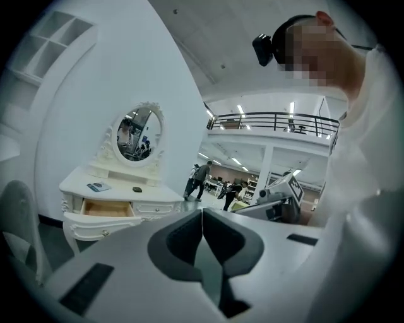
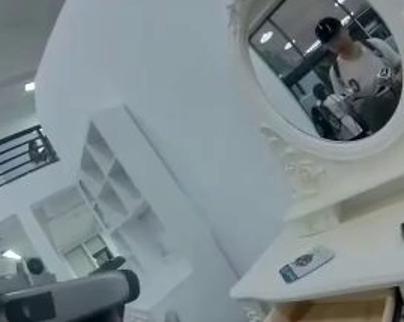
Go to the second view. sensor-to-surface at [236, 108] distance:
39.4 inches
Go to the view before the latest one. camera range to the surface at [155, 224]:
2.7 inches
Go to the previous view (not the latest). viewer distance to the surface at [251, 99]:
157.4 inches
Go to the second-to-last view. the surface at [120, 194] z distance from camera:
20.1 inches
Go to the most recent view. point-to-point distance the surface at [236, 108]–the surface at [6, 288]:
38.9 inches
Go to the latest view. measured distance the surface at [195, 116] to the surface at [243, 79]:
14.0 inches
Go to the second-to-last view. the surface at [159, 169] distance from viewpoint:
42.9 inches
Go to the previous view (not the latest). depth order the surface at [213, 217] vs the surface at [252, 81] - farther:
the surface at [252, 81]
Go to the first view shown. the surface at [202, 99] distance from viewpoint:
54.2 inches
